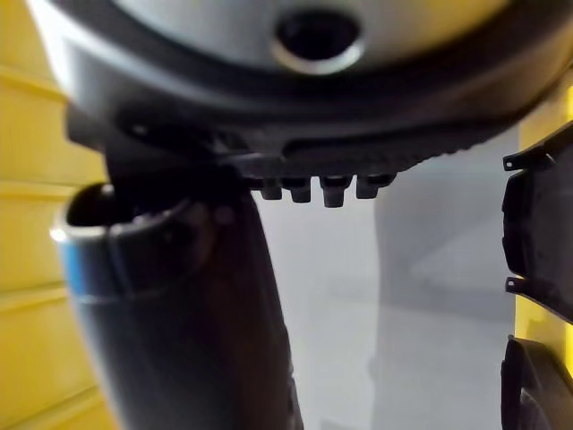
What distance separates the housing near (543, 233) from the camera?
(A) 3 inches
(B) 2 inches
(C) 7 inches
A

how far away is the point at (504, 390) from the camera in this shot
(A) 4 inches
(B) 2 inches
A

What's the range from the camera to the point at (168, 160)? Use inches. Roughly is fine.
2 inches.

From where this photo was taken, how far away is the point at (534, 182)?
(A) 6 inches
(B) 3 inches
B

